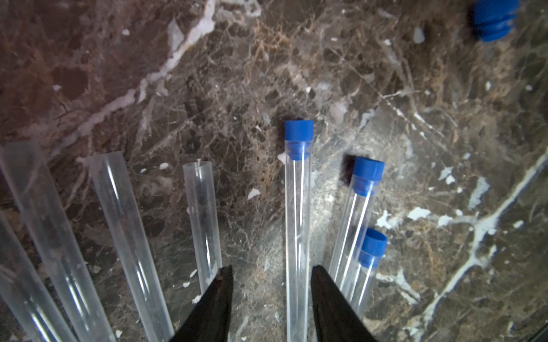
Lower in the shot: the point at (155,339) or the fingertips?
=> The point at (155,339).
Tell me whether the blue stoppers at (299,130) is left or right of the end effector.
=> Right.
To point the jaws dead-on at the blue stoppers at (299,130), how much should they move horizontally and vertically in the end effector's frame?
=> Right by 0.015 meters, up by 0.059 meters.
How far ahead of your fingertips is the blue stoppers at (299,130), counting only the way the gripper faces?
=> 0.034 meters.
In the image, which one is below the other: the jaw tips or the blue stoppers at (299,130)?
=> The jaw tips.
